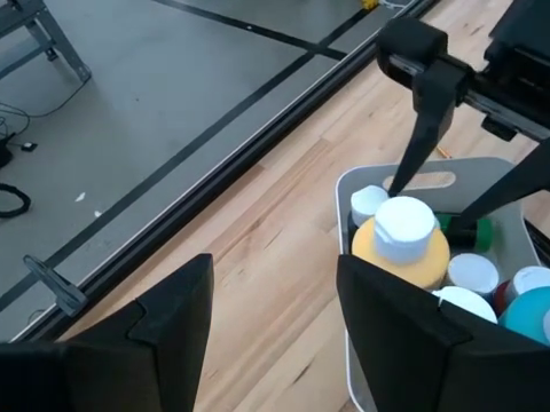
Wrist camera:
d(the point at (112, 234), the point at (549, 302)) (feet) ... 5
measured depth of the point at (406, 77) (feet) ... 1
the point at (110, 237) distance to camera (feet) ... 5
